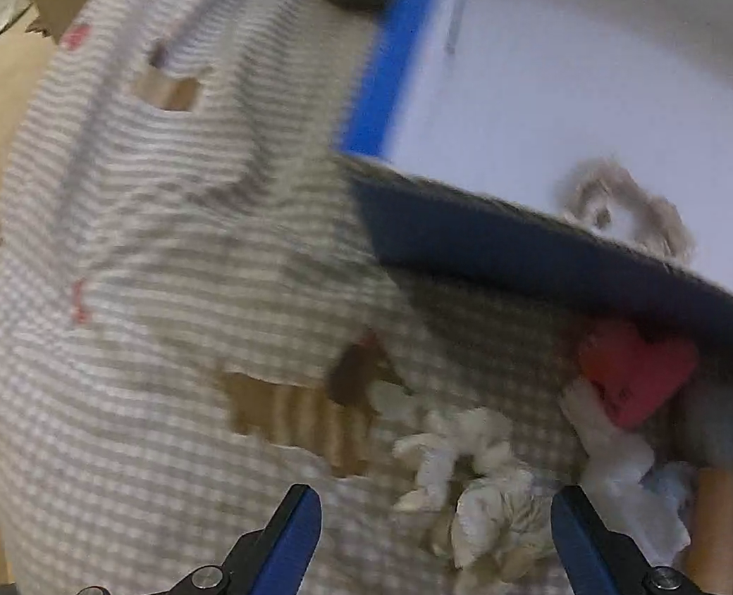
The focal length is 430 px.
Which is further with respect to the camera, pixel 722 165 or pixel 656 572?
pixel 722 165

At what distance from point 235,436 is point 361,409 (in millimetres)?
47

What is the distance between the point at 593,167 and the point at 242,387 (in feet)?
0.577

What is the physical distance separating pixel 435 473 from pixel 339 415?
39 mm

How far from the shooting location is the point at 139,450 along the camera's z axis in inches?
5.67

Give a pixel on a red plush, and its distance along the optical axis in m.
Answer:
(635, 377), 0.133 m

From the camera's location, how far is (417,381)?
15.1cm

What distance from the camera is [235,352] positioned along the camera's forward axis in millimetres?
155

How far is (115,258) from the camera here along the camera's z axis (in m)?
0.176

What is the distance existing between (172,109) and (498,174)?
0.175 m

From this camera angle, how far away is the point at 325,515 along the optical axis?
0.430 ft

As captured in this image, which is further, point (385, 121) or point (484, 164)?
point (484, 164)

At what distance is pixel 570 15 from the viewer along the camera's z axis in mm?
186

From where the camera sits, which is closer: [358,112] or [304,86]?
[358,112]

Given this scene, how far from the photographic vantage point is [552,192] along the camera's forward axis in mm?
178

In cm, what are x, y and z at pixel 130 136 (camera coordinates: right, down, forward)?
(-13.1, -9.3, 20.3)

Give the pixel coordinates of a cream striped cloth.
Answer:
[490, 517]

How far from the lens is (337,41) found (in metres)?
0.227

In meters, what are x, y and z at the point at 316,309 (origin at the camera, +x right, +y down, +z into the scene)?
(-0.018, 0.004, 0.159)
